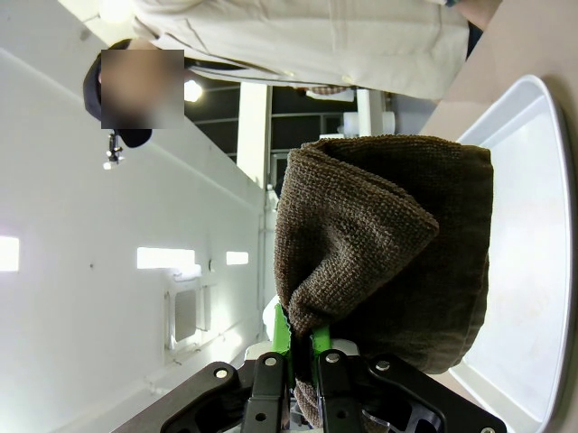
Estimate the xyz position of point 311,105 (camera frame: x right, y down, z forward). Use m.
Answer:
(0.512, -2.172, 5.602)

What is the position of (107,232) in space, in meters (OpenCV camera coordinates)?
(-1.266, 0.040, 2.154)

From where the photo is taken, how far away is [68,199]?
1.816 metres

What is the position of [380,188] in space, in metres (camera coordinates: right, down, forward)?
(0.033, -0.013, 0.106)

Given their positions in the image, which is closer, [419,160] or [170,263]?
[419,160]

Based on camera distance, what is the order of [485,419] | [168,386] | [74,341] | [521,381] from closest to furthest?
1. [485,419]
2. [521,381]
3. [74,341]
4. [168,386]

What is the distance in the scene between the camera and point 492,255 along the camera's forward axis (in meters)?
0.368

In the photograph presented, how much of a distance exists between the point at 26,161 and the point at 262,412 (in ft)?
6.846

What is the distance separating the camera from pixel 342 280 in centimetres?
10.9

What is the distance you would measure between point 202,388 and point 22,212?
6.546 feet

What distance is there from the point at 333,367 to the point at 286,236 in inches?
1.95

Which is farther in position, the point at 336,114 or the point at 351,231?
the point at 336,114

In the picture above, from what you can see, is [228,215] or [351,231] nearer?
[351,231]

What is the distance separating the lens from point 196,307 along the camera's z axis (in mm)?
3302

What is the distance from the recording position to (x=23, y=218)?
146.0 centimetres

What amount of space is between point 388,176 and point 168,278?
299.2 centimetres

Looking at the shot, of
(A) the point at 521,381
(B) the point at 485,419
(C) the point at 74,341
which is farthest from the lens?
(C) the point at 74,341

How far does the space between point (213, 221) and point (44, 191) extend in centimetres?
227.3

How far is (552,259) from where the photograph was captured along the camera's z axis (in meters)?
0.238

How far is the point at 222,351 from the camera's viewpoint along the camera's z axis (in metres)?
3.749

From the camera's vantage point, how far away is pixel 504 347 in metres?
0.313

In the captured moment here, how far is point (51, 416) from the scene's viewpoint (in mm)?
1390

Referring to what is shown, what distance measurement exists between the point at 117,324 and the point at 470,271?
8.294 ft
